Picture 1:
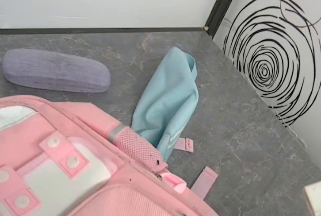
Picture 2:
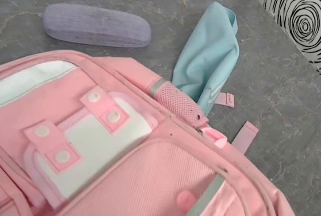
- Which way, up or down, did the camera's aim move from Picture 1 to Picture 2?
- Down.
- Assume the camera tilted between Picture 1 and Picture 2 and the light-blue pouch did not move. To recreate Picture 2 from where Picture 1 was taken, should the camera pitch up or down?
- Down.
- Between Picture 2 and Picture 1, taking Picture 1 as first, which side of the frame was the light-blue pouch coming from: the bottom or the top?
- The bottom.
